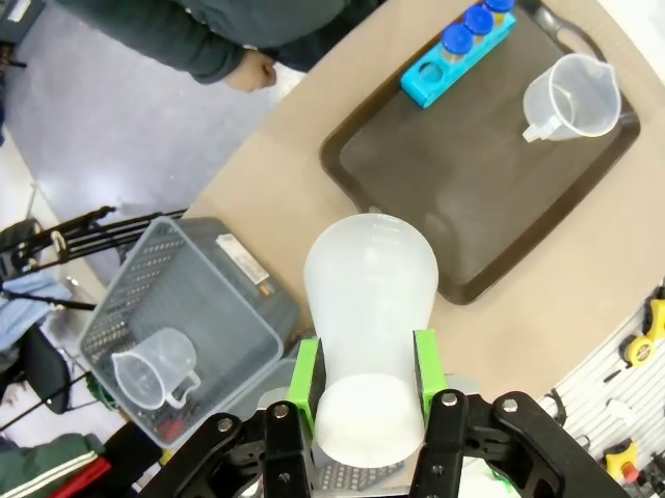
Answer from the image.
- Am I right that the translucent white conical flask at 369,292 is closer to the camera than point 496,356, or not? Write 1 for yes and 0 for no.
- 1
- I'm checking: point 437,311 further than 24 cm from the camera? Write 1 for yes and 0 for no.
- 1
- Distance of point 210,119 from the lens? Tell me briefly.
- 142.3 cm, roughly.
